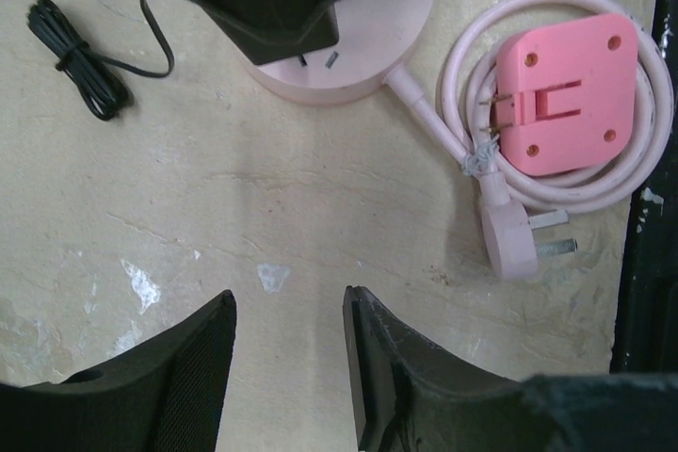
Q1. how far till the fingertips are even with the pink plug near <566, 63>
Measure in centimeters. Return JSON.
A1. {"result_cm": 8.9}

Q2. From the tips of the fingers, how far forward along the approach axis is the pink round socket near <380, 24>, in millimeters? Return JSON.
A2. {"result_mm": 104}

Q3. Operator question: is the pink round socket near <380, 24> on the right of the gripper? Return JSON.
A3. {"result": true}

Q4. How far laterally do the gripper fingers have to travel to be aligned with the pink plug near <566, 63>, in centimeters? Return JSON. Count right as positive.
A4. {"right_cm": 11.6}

